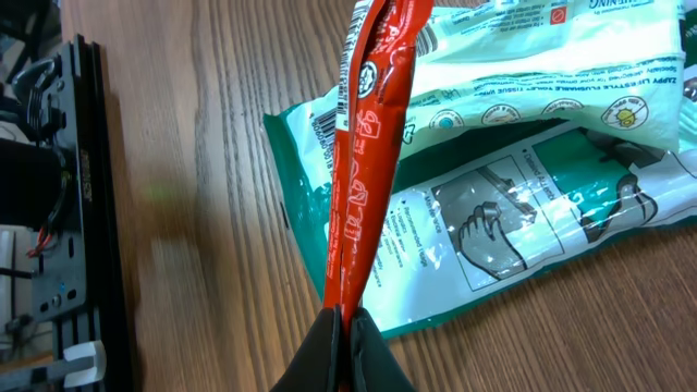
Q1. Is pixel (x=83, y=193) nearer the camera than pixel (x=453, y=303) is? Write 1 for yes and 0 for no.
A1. 0

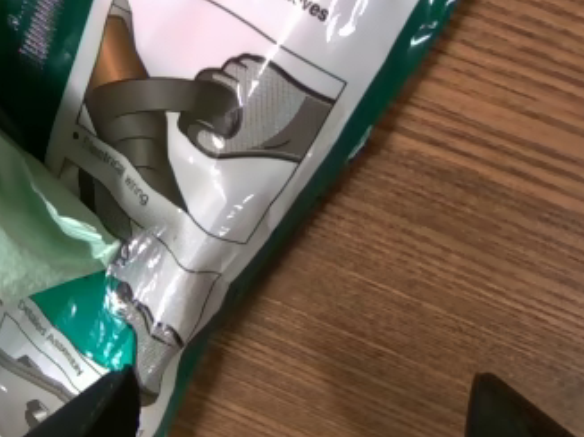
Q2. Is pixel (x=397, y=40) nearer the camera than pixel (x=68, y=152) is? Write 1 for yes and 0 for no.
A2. 1

